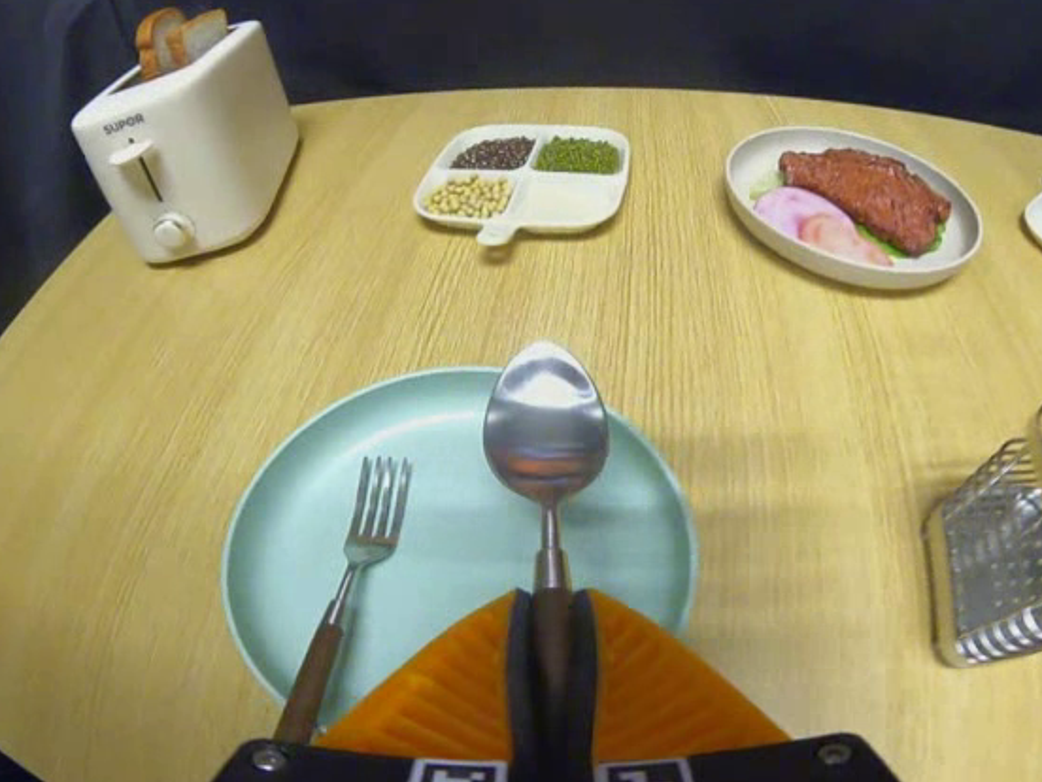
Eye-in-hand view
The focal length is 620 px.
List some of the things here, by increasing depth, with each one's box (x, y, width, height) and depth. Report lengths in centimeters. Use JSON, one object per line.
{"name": "light blue plate", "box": [223, 368, 474, 357], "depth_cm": 25.5}
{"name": "fork", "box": [274, 457, 138, 287], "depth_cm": 27.6}
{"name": "bread slice", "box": [166, 9, 62, 61], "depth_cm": 36.6}
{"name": "white toaster", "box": [72, 21, 226, 243], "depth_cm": 37.4}
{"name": "red meat", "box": [780, 147, 170, 108], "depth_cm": 39.1}
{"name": "white divided dish", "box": [413, 125, 217, 122], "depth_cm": 43.6}
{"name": "white divided dish", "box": [725, 127, 257, 164], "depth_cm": 45.1}

